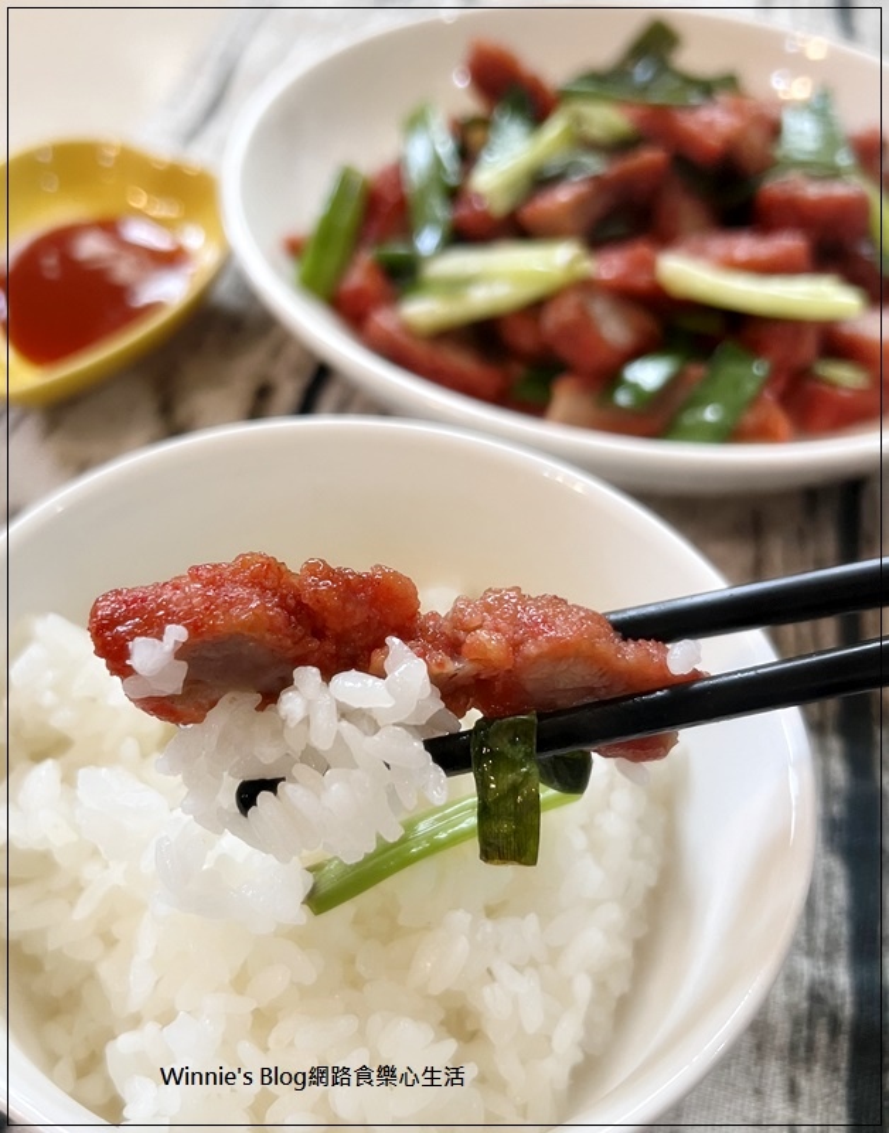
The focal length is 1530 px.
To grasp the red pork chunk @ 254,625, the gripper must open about 2 cm.
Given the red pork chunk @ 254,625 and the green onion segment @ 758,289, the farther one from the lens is the green onion segment.
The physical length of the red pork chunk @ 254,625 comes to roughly 4 cm.
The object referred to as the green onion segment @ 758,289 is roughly 5 cm long.
